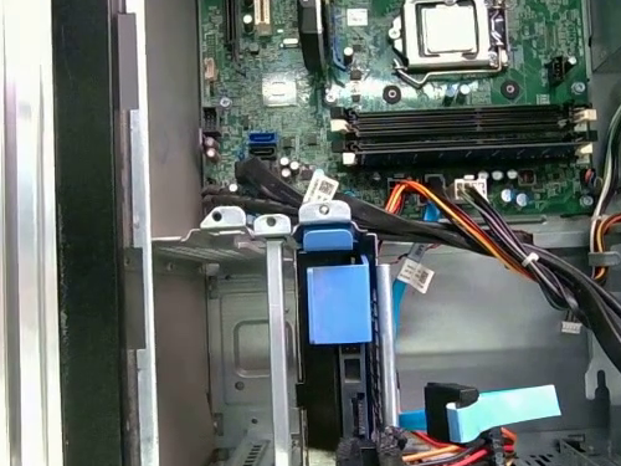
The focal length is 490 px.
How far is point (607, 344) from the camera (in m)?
0.209
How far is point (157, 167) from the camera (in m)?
0.218
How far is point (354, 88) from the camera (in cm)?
30.9
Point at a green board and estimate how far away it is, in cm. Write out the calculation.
Position in the image: (270, 76)
Opposite edges: (203, 84), (576, 84)
Span in the image = 576 - 203 = 373 px
Real span: about 23.7 cm
Distance from the camera = focal length * real span / span in the image = 490 * 23.7 / 373 = 31.1 cm
